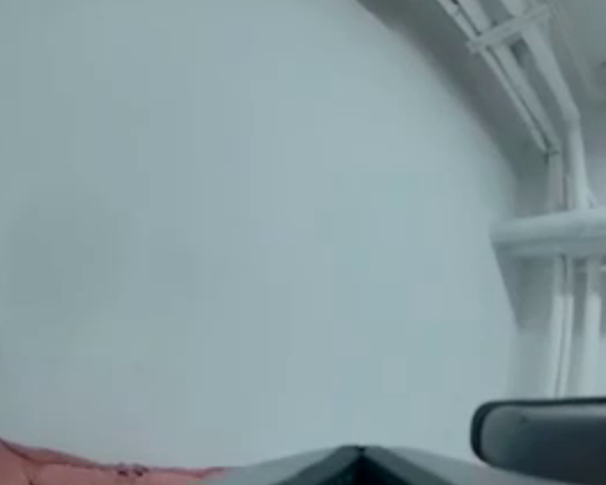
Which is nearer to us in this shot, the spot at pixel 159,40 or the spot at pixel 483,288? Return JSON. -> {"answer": "spot at pixel 159,40"}
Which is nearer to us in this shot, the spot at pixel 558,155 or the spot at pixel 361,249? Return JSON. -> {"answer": "spot at pixel 361,249"}
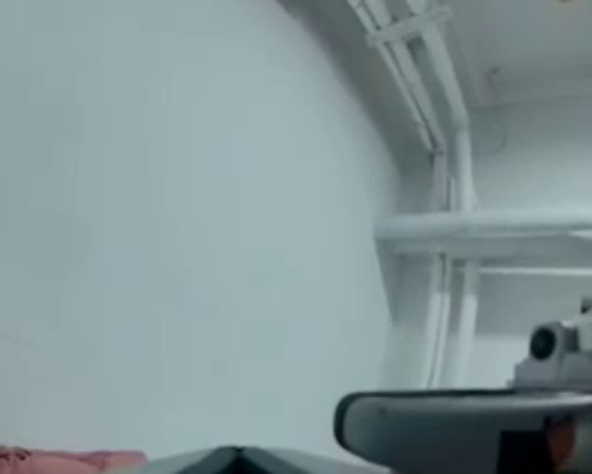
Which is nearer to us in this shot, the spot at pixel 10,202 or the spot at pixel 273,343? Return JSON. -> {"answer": "spot at pixel 10,202"}
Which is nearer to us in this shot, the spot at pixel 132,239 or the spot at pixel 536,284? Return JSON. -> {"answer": "spot at pixel 132,239"}
